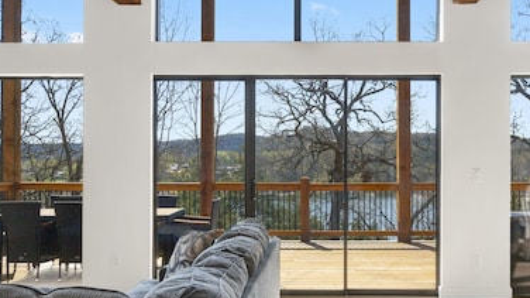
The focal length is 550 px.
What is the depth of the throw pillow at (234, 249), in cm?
267.4
